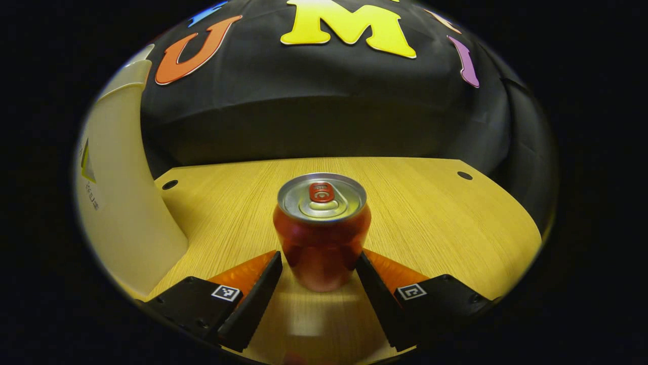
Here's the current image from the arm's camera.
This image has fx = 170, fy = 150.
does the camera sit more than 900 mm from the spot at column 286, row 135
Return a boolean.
false
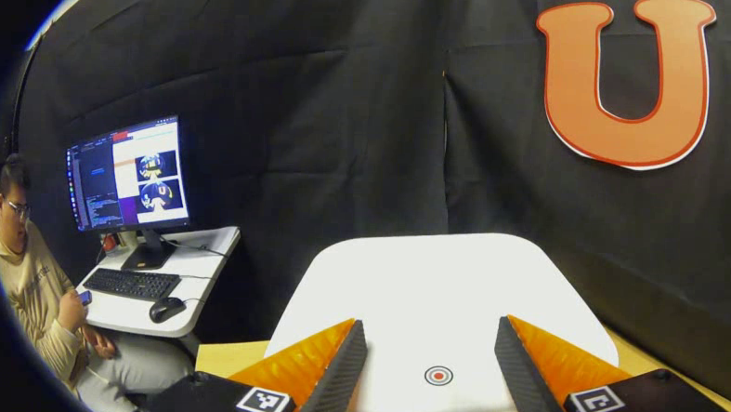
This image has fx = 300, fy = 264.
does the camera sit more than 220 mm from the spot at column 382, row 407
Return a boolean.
false
